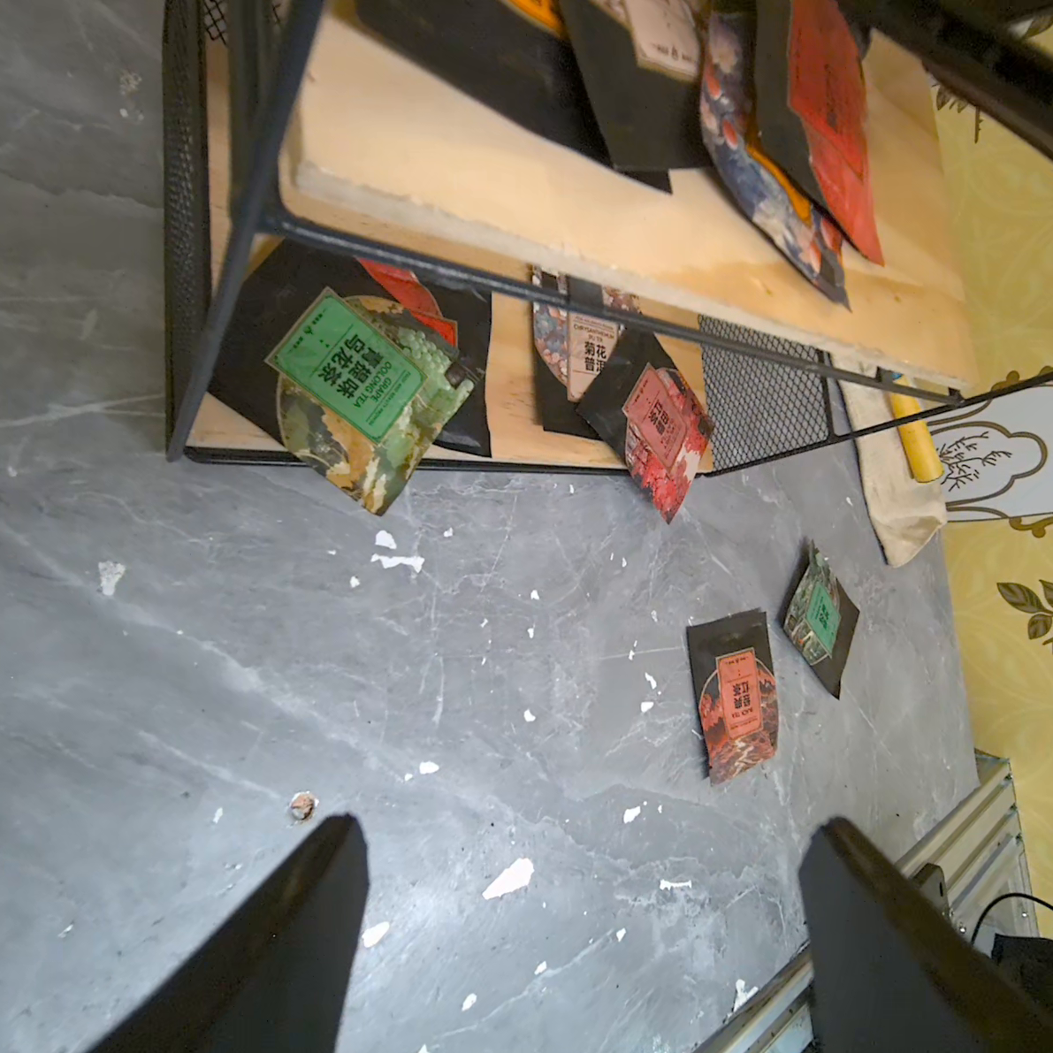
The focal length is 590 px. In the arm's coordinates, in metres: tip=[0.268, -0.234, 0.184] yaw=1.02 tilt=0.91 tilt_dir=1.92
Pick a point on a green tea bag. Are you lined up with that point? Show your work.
Green tea bag: at (369, 395)
Going straight down, the gripper lands at: (294, 730)
Offset right in the picture ≈ 0.011 m
Offset up in the picture ≈ 0.122 m
Picture right, in the arm's axes = (cos(yaw), sin(yaw)) = (cos(1.02), sin(1.02)) = (0.523, 0.852)
Picture up, in the arm's axes = (-sin(yaw), cos(yaw)) = (-0.852, 0.523)
Move = offset right × picture right + offset up × picture up = 0.011 × (0.523, 0.852) + 0.122 × (-0.852, 0.523) = (-0.098, 0.073) m
Target = tip + move = (0.268, -0.234) + (-0.098, 0.073) = (0.170, -0.161) m
Length of the move = √((-0.098)² + 0.073²) = 0.122 m
Lined up (within 0.02 m)? 0.122 ≥ 0.02, so no
